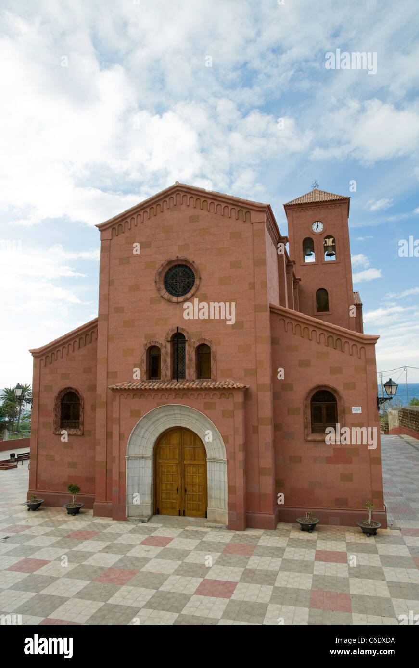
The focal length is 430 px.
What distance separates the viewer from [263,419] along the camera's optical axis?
14883mm

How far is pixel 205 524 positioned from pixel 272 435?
3803 mm

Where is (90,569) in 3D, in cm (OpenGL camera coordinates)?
(-318, -631, -1149)

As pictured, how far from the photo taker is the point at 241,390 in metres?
14.7

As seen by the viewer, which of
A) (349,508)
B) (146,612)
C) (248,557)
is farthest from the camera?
(349,508)

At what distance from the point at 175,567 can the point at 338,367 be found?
8.35 metres

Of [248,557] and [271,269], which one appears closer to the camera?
[248,557]

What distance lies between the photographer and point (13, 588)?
34.2ft

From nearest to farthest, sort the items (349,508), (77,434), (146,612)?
1. (146,612)
2. (349,508)
3. (77,434)

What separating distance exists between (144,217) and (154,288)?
3.04 meters

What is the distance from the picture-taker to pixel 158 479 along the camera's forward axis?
52.5 ft

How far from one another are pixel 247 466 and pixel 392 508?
259 inches

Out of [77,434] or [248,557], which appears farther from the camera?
[77,434]

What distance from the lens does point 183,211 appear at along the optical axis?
1702 centimetres

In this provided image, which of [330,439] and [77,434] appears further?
[77,434]

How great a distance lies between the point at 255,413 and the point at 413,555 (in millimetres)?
6135

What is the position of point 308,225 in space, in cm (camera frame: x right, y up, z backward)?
(620, 685, -2697)

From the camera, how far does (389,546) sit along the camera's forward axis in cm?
1286

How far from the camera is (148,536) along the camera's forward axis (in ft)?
45.8

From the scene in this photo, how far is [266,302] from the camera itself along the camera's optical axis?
1548cm

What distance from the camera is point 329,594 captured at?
988 cm

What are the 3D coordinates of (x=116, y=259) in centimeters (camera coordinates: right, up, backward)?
(-384, 308, -1764)
